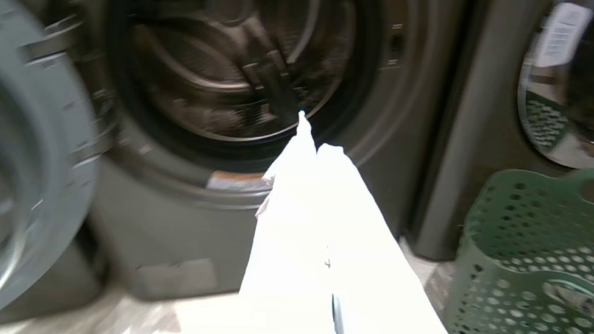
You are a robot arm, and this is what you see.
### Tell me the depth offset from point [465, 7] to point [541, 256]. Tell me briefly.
by 0.264 m

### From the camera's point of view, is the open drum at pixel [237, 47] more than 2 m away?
no

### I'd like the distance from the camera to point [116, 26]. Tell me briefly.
Estimated at 0.568 m.

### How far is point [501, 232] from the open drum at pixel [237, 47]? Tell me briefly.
Somewhere around 0.825 m.

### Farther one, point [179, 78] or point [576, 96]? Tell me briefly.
Point [179, 78], I'd say.

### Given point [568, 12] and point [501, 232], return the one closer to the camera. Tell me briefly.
Point [568, 12] is the nearer one.

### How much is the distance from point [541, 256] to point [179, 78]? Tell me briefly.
Roughly 1.011 m.

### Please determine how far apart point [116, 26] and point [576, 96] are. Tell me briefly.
Estimated: 0.781 m.

